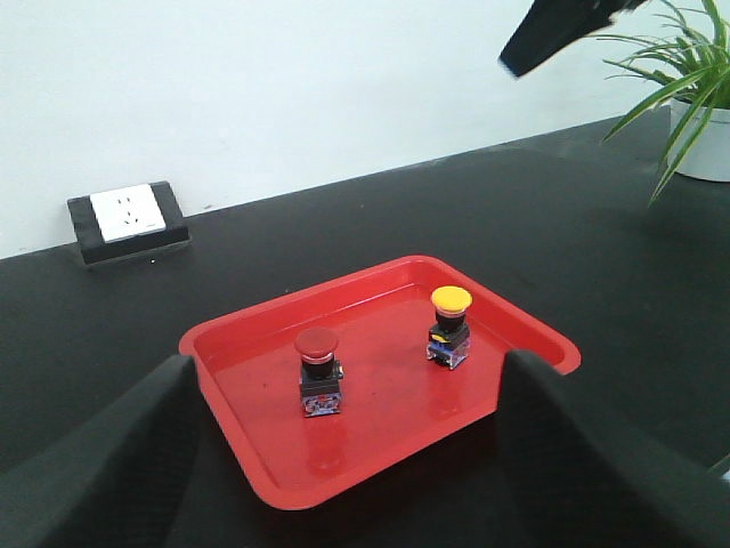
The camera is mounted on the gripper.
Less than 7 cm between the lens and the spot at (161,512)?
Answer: no
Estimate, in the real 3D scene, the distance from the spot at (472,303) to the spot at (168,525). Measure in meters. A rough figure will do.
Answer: about 0.56 m
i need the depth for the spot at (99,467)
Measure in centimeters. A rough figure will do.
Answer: about 8 cm
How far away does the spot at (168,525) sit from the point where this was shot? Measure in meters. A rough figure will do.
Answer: about 0.10 m
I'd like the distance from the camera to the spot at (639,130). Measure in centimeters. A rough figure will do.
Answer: about 125 cm
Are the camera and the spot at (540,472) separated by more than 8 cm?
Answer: yes
